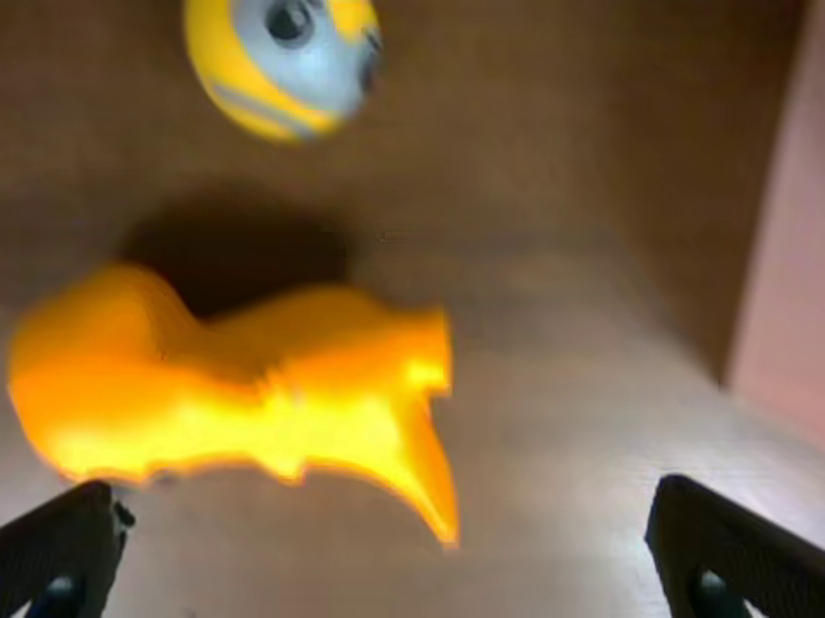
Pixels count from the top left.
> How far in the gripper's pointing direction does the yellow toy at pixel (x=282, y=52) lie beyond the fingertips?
9.7 cm in the pointing direction.
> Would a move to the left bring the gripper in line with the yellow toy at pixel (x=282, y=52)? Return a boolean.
True
